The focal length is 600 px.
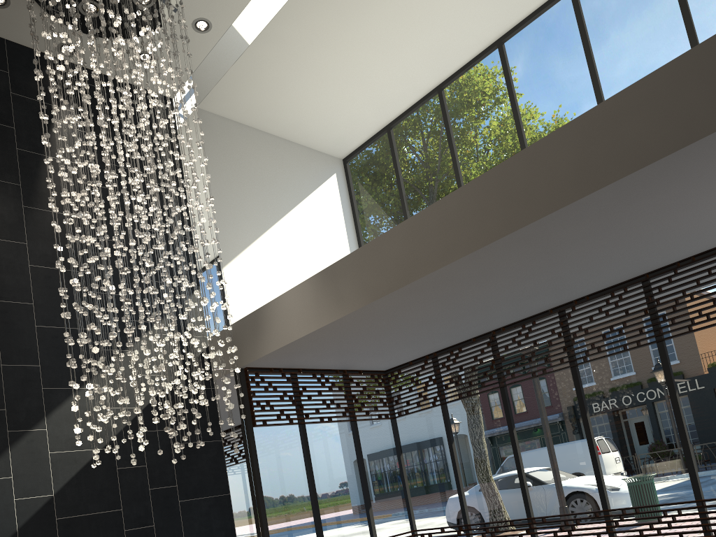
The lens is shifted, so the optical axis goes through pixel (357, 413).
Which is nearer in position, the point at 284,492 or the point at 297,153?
the point at 284,492

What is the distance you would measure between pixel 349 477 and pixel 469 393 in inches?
69.3

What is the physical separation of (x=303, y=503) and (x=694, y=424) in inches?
157

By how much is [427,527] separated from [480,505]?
88 centimetres

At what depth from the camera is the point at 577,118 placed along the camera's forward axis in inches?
147

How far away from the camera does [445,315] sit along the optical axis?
587 cm

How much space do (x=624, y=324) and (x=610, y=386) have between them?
0.62m

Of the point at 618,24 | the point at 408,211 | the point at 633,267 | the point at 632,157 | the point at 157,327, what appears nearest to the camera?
the point at 632,157

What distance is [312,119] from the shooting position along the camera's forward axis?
7.56m

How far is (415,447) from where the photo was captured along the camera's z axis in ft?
25.6

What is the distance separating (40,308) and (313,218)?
3.79m

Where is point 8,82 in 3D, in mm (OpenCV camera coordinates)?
(-3204, -3032, 5520)

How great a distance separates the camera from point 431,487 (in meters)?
7.64

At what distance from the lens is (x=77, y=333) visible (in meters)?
5.46

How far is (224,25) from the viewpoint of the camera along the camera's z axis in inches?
232

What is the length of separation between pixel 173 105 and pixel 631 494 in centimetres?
641

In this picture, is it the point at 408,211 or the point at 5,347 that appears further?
the point at 408,211

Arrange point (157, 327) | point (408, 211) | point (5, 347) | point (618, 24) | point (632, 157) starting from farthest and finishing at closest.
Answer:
point (408, 211), point (618, 24), point (5, 347), point (157, 327), point (632, 157)

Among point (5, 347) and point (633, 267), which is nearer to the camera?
point (5, 347)

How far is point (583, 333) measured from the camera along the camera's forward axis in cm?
616

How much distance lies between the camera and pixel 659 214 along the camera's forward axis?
423 centimetres

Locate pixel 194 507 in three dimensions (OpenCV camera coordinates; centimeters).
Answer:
(-160, 91, 587)

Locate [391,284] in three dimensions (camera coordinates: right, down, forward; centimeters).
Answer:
(28, -104, 489)
